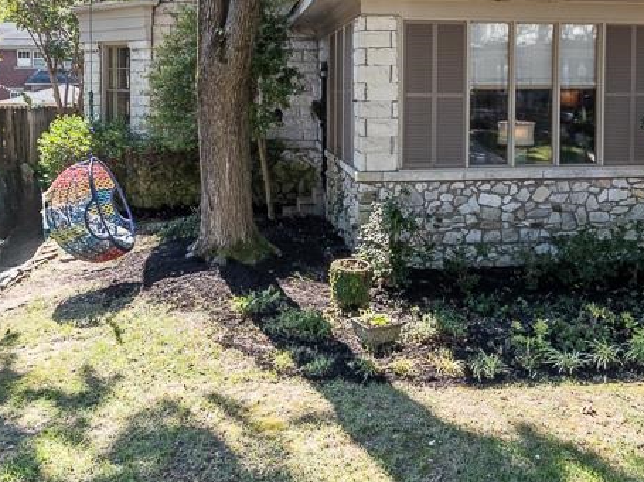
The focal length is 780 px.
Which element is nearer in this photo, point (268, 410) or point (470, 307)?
point (268, 410)

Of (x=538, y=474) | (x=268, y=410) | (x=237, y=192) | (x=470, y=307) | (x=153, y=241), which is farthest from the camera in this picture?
(x=153, y=241)

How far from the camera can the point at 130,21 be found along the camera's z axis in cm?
1280

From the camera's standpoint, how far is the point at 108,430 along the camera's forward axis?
516 cm

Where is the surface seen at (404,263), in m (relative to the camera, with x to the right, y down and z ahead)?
(0.82, 0.18, 7.45)

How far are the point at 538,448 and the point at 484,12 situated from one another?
4646mm

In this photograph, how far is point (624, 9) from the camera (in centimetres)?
747

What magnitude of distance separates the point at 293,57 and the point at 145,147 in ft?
8.37

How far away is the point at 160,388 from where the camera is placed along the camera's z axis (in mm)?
5738

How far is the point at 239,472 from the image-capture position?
4.47 meters

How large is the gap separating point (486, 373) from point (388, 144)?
9.72 feet

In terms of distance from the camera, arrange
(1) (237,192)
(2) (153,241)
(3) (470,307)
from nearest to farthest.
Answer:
(3) (470,307) < (1) (237,192) < (2) (153,241)

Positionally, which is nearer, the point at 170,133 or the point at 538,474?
the point at 538,474

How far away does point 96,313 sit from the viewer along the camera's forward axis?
300 inches

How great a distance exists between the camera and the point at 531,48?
25.2 ft

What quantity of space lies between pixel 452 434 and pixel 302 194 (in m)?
7.26

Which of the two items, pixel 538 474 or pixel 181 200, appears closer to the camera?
pixel 538 474

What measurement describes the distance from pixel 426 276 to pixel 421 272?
0.12 meters

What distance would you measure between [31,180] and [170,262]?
479cm

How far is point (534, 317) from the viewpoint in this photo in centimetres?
666

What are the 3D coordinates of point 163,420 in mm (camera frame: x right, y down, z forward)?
(-930, 1070, 5216)

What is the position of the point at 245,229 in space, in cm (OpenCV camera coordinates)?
(-77, -17, 877)

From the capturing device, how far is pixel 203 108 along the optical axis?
28.1ft
